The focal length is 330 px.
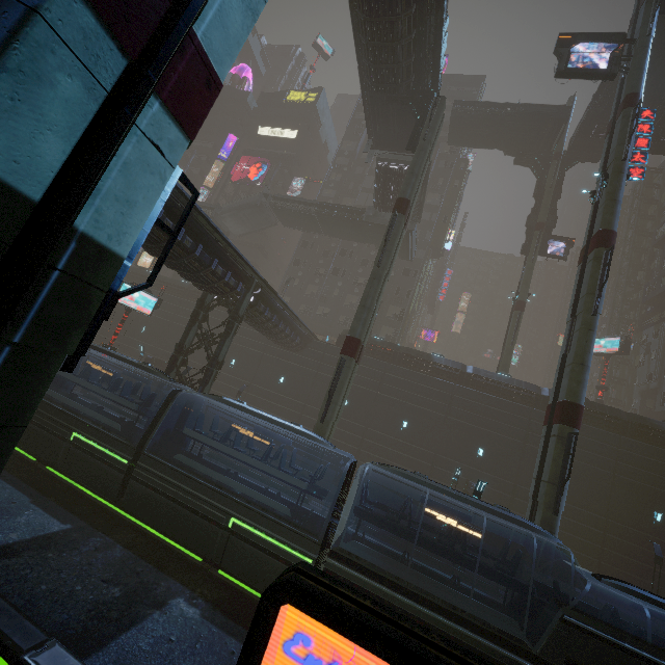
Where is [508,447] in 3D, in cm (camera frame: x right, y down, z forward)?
(1381, 901, 2608)

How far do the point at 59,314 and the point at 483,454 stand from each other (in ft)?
95.1

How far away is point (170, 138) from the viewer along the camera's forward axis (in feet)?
15.1

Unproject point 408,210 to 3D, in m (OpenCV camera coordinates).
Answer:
(4.64, -7.41, 20.19)

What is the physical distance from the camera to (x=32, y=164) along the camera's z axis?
3.30m

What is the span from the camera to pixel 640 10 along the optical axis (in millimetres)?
20891

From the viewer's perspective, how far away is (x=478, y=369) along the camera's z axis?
29203mm

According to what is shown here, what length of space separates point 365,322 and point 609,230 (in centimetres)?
1294

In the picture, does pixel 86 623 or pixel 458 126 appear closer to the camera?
pixel 86 623

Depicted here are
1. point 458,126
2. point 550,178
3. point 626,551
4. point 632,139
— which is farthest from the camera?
point 458,126

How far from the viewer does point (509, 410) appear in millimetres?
26875

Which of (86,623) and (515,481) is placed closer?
(86,623)

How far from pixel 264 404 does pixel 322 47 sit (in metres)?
67.3

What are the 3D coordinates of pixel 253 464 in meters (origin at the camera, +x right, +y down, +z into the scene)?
(-2.99, 4.98, 12.50)

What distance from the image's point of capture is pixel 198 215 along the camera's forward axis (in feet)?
48.6

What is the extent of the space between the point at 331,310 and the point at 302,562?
135 ft

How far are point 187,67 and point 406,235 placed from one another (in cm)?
3237

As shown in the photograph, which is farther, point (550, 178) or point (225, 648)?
point (550, 178)

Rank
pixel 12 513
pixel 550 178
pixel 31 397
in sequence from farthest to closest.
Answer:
pixel 550 178 > pixel 12 513 > pixel 31 397

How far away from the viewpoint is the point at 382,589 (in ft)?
33.2

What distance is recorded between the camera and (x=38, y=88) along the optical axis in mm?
3189

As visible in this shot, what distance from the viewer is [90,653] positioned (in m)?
7.97

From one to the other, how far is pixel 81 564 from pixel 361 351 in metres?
14.1
